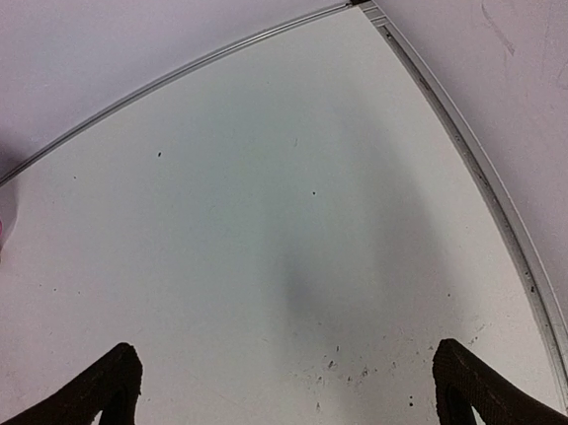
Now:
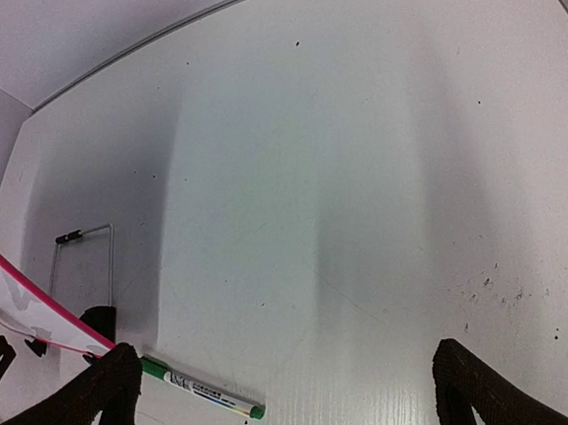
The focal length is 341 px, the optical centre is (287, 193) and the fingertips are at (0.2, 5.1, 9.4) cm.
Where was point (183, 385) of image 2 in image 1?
out of view
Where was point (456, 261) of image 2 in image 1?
[299, 349]
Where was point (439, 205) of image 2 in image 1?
[278, 301]
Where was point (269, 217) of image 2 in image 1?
[143, 324]
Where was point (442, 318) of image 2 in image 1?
[294, 401]
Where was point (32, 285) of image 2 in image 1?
out of view
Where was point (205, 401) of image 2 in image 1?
out of view
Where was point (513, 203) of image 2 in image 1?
[348, 289]
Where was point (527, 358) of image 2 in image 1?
out of view
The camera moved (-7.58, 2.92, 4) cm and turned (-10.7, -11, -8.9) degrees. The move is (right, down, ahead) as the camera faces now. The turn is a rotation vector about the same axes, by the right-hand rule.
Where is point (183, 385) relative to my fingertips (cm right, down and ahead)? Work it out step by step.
In image 1: out of view, so can't triangulate
Estimated depth ≈ 25.7 cm
Right of the camera ≈ -9.2 cm
Down from the camera ≈ 16.9 cm
From the fingertips = (right, down, depth) − fingertips = (-9.2, 16.9, 25.7) − (0.2, 5.1, 9.4) = (-9.4, 11.8, 16.3) cm
Between the fingers? no
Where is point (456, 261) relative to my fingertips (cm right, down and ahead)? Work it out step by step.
In image 1: (299, 349)
Lens distortion: too large to triangulate
Estimated depth ≈ 21.4 cm
Right of the camera ≈ 11.8 cm
Down from the camera ≈ 4.8 cm
From the fingertips = (right, down, depth) − fingertips = (11.8, 4.8, 21.4) − (0.2, 5.1, 9.4) = (11.6, -0.3, 12.0) cm
Between the fingers? no
